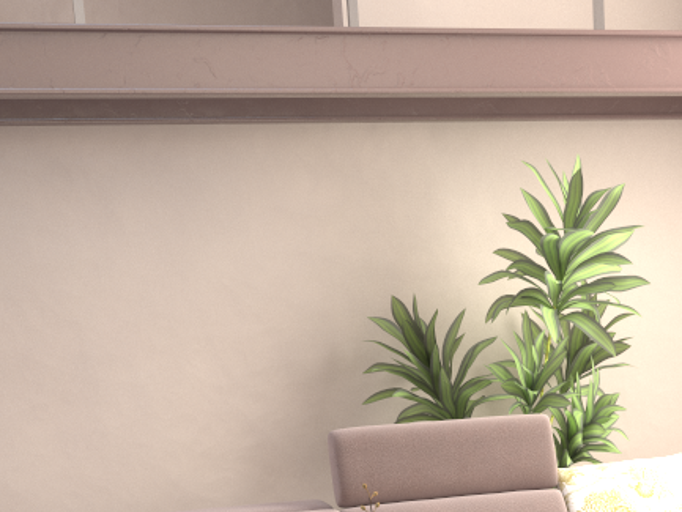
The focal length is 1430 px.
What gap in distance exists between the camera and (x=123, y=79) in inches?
194

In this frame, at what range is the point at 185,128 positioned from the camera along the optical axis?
568 centimetres

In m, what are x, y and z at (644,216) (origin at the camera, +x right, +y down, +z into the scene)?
(1.25, -0.17, 6.06)

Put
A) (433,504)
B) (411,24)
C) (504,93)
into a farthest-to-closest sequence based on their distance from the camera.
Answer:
(411,24), (504,93), (433,504)

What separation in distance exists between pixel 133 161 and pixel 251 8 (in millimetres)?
2170

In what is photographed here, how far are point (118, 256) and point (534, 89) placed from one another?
64.7 inches

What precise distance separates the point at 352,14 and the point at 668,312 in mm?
1901

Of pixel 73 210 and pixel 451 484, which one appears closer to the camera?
pixel 451 484

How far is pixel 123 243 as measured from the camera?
18.4 feet

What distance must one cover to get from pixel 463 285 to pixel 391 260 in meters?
0.31

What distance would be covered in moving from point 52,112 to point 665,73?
219 cm

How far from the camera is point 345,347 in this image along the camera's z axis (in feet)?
18.9

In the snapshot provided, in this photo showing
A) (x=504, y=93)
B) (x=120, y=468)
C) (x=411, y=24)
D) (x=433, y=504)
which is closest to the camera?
(x=433, y=504)

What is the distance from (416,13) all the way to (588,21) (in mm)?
715

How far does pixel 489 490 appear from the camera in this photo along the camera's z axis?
16.0 feet

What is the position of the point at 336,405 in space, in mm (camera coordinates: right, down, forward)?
(-25, 577, 5744)

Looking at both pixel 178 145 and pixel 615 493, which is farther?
pixel 178 145

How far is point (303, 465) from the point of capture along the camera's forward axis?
5703 mm

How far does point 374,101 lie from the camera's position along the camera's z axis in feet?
19.1

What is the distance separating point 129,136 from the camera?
564 centimetres

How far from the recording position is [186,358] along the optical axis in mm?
5636

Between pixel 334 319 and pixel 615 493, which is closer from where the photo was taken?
pixel 615 493

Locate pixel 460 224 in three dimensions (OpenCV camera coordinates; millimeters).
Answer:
(476, -122, 5890)
